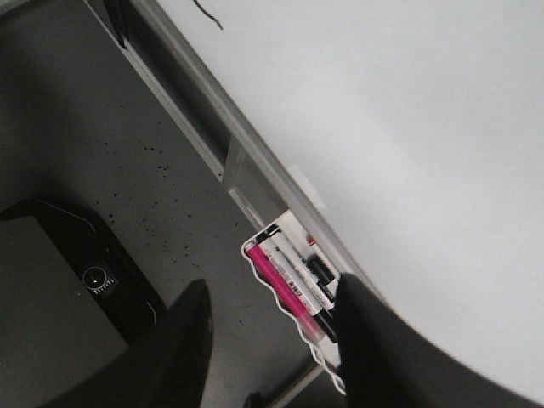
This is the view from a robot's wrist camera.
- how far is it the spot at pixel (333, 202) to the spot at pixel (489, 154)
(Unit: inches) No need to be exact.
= 4
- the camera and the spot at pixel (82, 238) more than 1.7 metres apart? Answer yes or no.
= no
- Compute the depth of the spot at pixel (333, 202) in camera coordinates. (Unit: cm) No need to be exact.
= 31
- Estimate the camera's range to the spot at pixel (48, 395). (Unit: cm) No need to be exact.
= 59
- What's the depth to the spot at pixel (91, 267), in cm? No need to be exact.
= 89
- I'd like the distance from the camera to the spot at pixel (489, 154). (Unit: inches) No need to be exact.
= 9
